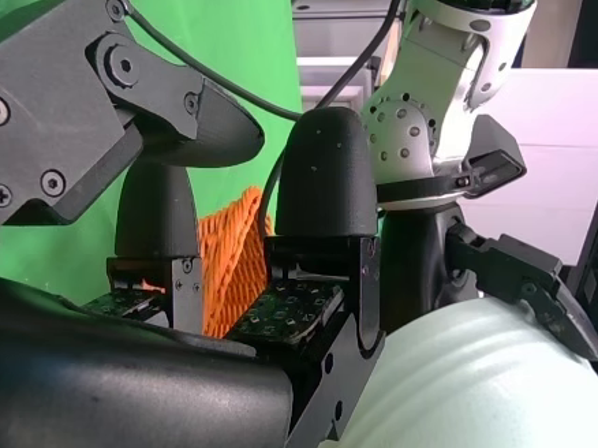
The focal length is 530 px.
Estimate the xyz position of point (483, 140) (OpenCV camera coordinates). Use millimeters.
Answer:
(127, -58, 368)

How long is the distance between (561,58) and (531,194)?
382.6 cm

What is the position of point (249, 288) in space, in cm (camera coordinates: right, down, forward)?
(-4.3, 5.7, 45.9)

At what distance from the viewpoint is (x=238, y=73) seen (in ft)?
1.995

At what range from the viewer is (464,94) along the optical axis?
286 millimetres

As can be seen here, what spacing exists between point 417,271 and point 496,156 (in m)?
0.125

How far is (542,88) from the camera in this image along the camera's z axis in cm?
237.3

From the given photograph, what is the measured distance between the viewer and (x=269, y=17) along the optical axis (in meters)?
0.719

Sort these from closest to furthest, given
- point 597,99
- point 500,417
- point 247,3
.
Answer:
point 500,417 → point 247,3 → point 597,99

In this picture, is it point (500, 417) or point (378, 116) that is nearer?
point (500, 417)

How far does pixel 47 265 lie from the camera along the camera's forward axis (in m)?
0.298

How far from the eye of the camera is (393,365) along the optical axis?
263mm

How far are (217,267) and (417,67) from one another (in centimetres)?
16.5

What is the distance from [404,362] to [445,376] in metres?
0.021

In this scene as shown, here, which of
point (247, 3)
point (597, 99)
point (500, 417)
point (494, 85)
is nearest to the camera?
point (500, 417)

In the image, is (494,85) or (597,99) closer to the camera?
(494,85)

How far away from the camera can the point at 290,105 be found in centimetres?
83.9

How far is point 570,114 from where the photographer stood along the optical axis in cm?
241.9

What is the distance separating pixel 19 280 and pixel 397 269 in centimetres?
20.8

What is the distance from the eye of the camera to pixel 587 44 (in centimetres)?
564.8

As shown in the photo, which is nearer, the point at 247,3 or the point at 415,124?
the point at 415,124

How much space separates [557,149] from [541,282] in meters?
2.548

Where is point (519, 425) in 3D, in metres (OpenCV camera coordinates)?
(0.102, 0.093, 0.240)
